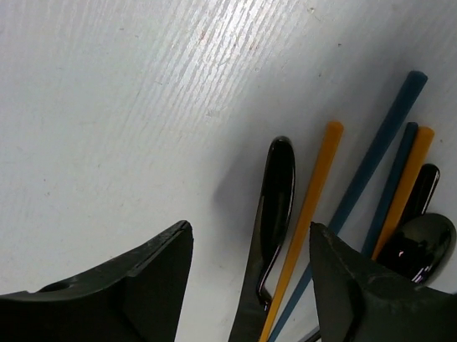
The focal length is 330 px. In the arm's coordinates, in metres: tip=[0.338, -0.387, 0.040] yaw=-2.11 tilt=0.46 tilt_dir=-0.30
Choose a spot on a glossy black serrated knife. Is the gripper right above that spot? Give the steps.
Glossy black serrated knife: pixel (276, 199)
Spot straight below the gripper: (256, 205)
Offset right in the picture ~ 0.010 m
Offset up in the picture ~ 0.005 m
Picture right, in the arm's axes = (cos(yaw), sin(yaw)) = (cos(-2.11), sin(-2.11)) = (-0.513, -0.858)
Picture up, in the arm's axes = (-sin(yaw), cos(yaw)) = (0.858, -0.513)
Move = offset right * picture right + offset up * picture up = 0.010 * (-0.513, -0.858) + 0.005 * (0.858, -0.513) = (-0.001, -0.011) m
Goal = tip + move = (0.338, -0.387) + (-0.001, -0.011) = (0.337, -0.398) m
Length of the move = sqrt((-0.001)**2 + (-0.011)**2) = 0.011 m
Lined up (within 0.02 m)? 0.011 < 0.02, so yes
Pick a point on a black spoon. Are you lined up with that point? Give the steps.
Black spoon: pixel (421, 245)
Spot straight below the gripper: (256, 205)
Offset right in the picture ~ 0.084 m
Offset up in the picture ~ -0.016 m
Picture right, in the arm's axes = (cos(yaw), sin(yaw)) = (cos(-2.11), sin(-2.11)) = (-0.513, -0.858)
Picture up, in the arm's axes = (-sin(yaw), cos(yaw)) = (0.858, -0.513)
Move = offset right * picture right + offset up * picture up = 0.084 * (-0.513, -0.858) + (-0.016) * (0.858, -0.513) = (-0.057, -0.064) m
Goal = tip + move = (0.338, -0.387) + (-0.057, -0.064) = (0.281, -0.451) m
Length of the move = sqrt((-0.057)**2 + (-0.064)**2) = 0.086 m
Lined up (within 0.02 m)? 0.086 >= 0.02, so no
